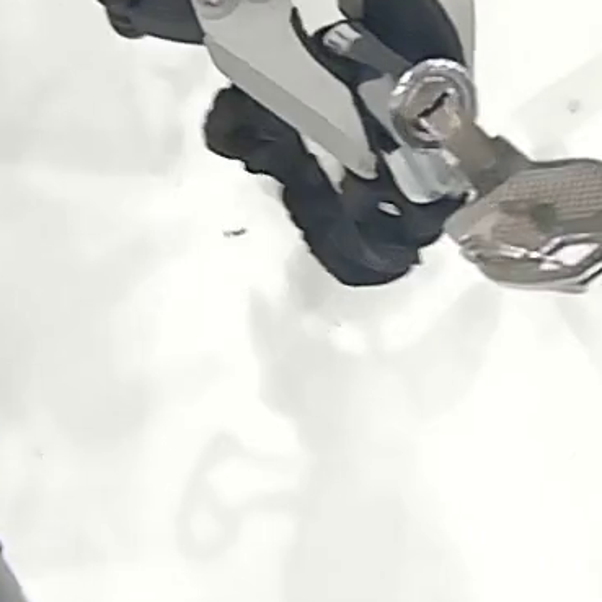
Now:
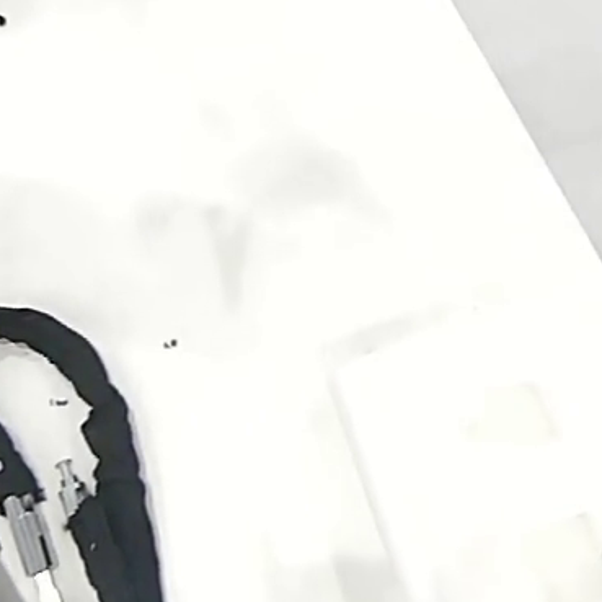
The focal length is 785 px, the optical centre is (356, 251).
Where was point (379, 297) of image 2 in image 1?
[567, 45]
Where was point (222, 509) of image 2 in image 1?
[446, 315]
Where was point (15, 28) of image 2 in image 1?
out of view
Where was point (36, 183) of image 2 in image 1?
out of view
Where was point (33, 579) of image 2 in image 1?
[265, 425]
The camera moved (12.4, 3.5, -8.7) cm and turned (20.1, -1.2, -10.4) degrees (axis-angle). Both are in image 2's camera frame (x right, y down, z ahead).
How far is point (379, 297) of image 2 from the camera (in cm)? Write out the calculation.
In image 1: (567, 45)
Lens distortion: small
With the camera's turn undone = (567, 45) rotated by (-20.1, 1.2, 10.4) degrees = (589, 366)
Disparity in x = 589 − 379 = 210 px
Pixels from centre = 589 − 356 = 233 px
Depth = (focal length × move right − pixels from centre × move ahead) ÷ disparity = (785 × 12.4 − 233 × (-8.7)) ÷ 210 = (9734 − (-2027.1)) ÷ 210 = 11761.1 ÷ 210 = 56.0 cm
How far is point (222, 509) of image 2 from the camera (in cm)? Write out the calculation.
In image 1: (446, 315)
Lens distortion: small
With the camera's turn undone = (446, 315) rotated by (-20.1, 1.2, 10.4) degrees = (431, 631)
Disparity in x = 431 − 222 = 209 px
Pixels from centre = 431 − 356 = 75 px
Depth = (focal length × move right − pixels from centre × move ahead) ÷ disparity = (785 × 12.4 − 75 × (-8.7)) ÷ 209 = (9734 − (-652.5)) ÷ 209 = 10386.5 ÷ 209 = 49.7 cm
